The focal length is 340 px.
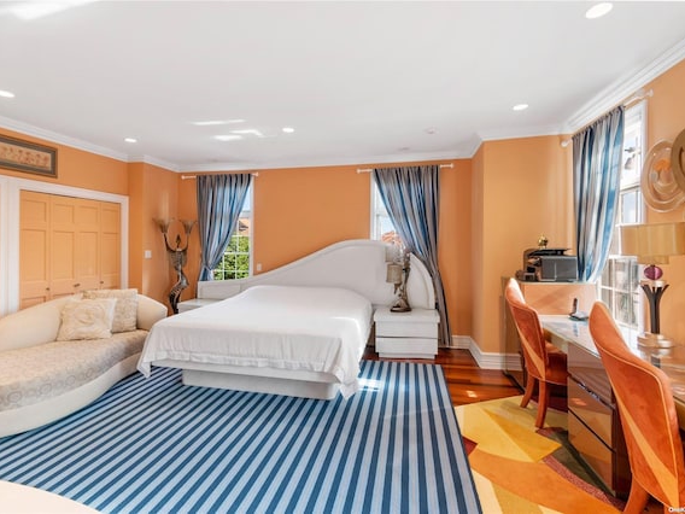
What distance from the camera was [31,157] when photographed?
3.55 metres

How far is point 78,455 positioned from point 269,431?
1228mm

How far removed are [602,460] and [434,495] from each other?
0.96 metres

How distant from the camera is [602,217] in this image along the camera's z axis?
9.87ft

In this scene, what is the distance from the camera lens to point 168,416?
2.70 m

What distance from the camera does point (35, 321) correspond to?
10.4 ft

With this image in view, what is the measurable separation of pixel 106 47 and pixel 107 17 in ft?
1.11

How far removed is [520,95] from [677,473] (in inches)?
106

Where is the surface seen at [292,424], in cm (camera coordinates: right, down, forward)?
(-39, 128, 263)

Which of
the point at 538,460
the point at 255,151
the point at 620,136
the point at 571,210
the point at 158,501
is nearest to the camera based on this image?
the point at 158,501

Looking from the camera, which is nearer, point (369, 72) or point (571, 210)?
point (369, 72)

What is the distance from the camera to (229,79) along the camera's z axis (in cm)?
257

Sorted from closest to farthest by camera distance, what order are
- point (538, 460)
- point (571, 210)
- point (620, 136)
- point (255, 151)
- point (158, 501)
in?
1. point (158, 501)
2. point (538, 460)
3. point (620, 136)
4. point (571, 210)
5. point (255, 151)

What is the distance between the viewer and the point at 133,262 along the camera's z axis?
15.6ft

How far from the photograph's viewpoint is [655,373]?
1.37 meters

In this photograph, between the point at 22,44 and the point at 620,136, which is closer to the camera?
the point at 22,44

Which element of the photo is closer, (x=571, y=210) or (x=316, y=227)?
(x=571, y=210)

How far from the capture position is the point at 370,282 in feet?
15.3

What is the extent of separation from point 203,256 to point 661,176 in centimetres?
514

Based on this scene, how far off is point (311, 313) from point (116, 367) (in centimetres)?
192

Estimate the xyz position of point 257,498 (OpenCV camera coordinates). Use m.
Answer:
(-0.46, 1.31, 1.85)

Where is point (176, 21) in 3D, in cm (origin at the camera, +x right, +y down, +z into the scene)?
(-94, -133, 190)

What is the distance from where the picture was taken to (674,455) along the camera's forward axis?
1368mm
